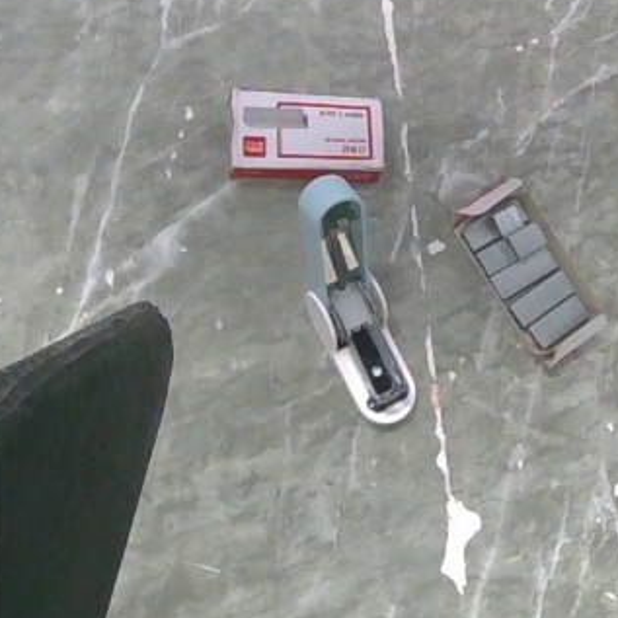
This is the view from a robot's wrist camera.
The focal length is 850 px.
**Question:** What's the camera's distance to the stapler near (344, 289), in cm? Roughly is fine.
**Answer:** The depth is 36cm.

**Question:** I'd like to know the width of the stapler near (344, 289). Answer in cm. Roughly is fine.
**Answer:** Probably around 3cm.

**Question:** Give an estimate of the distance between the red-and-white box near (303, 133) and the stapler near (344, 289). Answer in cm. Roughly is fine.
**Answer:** The distance is about 7cm.

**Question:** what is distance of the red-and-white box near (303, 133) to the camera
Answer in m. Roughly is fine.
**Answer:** About 0.38m.

